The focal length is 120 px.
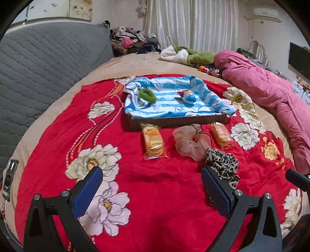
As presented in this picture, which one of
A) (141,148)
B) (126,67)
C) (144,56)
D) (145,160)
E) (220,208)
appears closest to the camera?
(220,208)

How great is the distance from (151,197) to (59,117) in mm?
385

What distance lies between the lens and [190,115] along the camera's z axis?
0.321m

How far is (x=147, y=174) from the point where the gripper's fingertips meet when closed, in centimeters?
9.4

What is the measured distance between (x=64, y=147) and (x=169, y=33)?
2726mm

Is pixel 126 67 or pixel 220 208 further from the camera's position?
pixel 126 67

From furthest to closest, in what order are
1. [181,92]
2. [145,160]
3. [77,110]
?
[181,92]
[77,110]
[145,160]

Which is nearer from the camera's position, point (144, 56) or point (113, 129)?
point (113, 129)

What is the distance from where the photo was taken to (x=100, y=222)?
146mm

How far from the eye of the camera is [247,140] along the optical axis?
27.9 cm

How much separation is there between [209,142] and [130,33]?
210.7 cm

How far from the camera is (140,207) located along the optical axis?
6.84 inches

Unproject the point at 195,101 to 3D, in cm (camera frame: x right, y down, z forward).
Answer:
(15.0, -11.0, 39.5)

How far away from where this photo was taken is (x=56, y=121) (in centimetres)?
30.2

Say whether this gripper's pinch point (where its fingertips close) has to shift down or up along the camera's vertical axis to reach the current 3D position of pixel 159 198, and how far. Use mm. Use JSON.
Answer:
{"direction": "down", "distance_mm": 77}

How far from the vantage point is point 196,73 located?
0.758 m

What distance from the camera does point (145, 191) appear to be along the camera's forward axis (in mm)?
195

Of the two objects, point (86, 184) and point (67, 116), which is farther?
point (67, 116)

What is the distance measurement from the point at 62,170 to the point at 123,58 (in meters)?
1.377

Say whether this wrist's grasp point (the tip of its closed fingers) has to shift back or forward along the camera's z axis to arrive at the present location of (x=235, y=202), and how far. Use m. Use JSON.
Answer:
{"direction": "back", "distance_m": 0.074}

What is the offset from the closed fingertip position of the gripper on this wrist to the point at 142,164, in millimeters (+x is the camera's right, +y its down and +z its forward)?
(-20, 28, 104)

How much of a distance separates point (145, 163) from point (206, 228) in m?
0.172

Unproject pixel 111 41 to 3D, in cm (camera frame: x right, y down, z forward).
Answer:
(-62.8, -136.2, 132.9)

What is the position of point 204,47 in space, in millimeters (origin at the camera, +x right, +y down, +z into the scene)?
(1195, -1965, 2064)

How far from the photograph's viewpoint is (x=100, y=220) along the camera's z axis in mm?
149

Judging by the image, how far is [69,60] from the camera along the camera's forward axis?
58.8 cm

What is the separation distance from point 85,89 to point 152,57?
100.3cm
